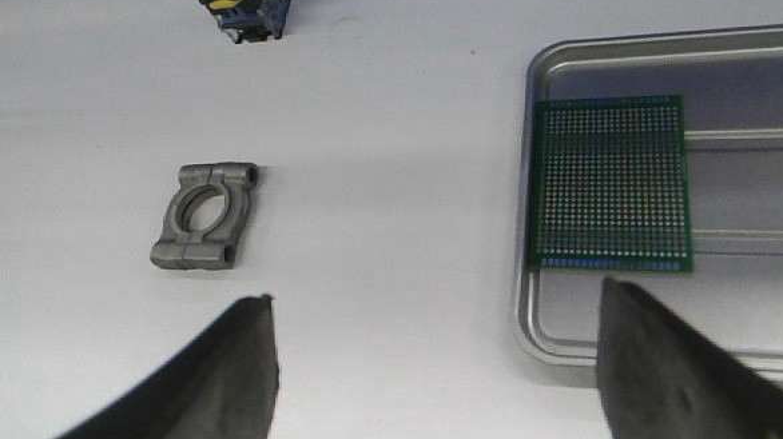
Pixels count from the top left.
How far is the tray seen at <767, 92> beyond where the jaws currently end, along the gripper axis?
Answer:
16.8 cm
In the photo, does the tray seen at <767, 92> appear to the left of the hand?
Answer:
No
